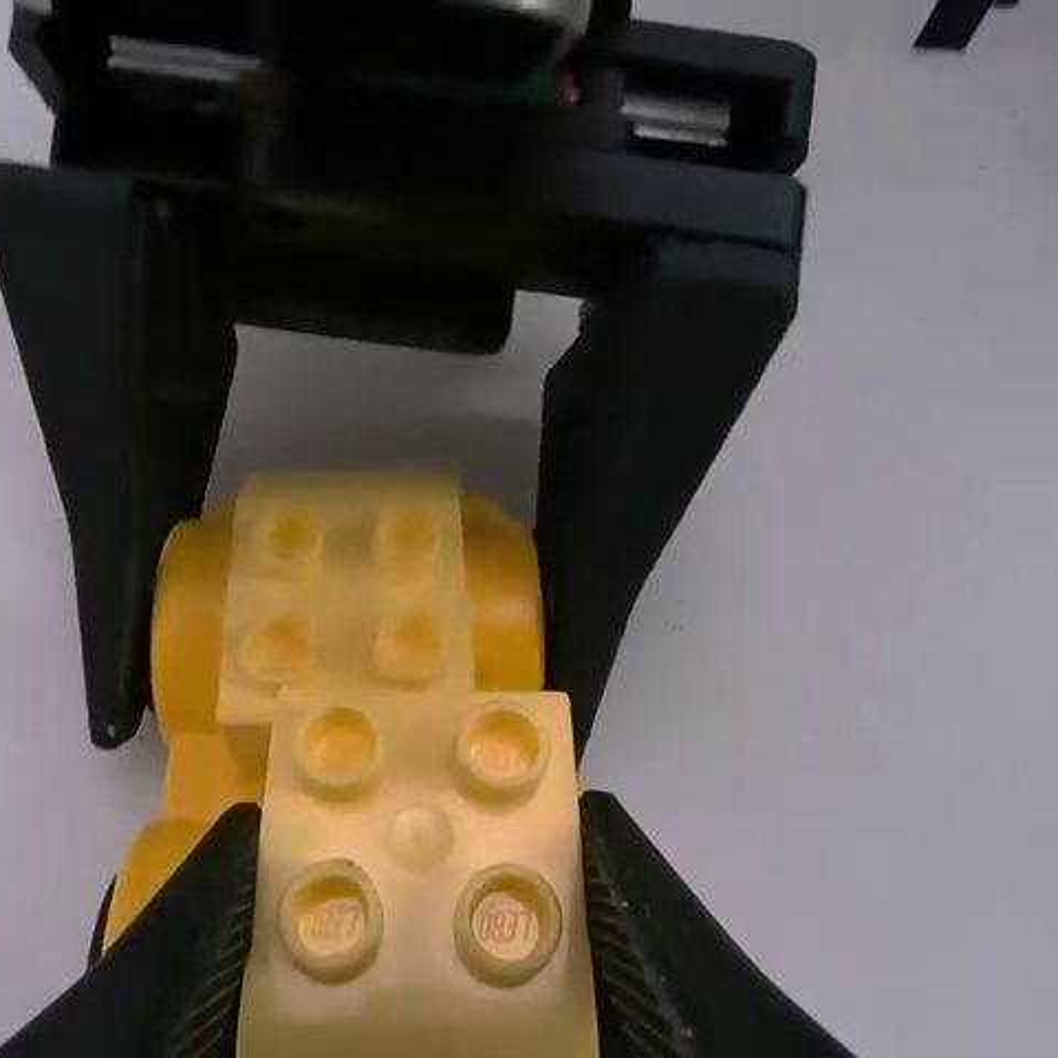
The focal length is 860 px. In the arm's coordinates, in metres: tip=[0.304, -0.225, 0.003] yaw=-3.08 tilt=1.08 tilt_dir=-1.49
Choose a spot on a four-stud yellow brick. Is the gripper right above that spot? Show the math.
Four-stud yellow brick: pixel (419, 884)
Spot straight below the gripper: (420, 849)
Offset right in the picture: about 0.001 m
Offset up in the picture: about -0.007 m
Picture right, in the arm's axes = (cos(yaw), sin(yaw)) = (cos(-3.08), sin(-3.08)) = (-0.998, -0.062)
Picture up, in the arm's axes = (-sin(yaw), cos(yaw)) = (0.062, -0.998)
Move = offset right * picture right + offset up * picture up = 0.001 * (-0.998, -0.062) + (-0.007) * (0.062, -0.998) = (-0.001, 0.007) m
Goal = tip + move = (0.304, -0.225) + (-0.001, 0.007) = (0.303, -0.218) m
Length of the move = sqrt((-0.001)^2 + 0.007^2) = 0.007 m
Lined up (within 0.02 m)? 0.007 < 0.02, so yes
